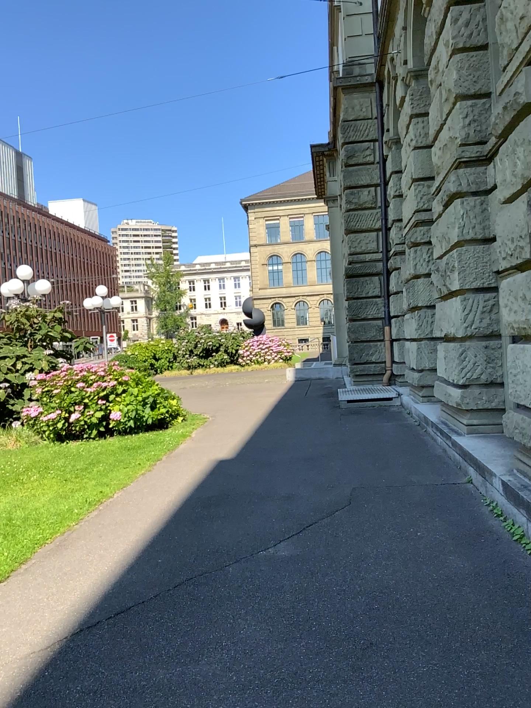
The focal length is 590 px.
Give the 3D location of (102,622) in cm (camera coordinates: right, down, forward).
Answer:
(-88, 149, 320)

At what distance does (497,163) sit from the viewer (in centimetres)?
452

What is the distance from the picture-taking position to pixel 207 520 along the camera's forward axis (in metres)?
4.80

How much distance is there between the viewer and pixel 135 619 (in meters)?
3.20

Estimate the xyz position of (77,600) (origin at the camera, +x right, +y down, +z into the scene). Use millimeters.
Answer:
(-1107, 1504, 3498)

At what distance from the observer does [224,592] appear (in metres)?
3.47

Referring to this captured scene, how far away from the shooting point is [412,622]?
2.96 m

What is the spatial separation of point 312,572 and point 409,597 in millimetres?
657

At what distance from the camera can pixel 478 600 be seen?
10.3 ft

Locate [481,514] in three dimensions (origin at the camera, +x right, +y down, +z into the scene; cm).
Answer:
(164, 127, 446)

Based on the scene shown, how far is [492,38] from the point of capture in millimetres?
4742

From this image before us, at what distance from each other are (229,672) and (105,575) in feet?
4.89

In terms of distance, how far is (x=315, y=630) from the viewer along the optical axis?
2.95 metres

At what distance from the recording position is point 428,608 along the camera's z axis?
3088mm
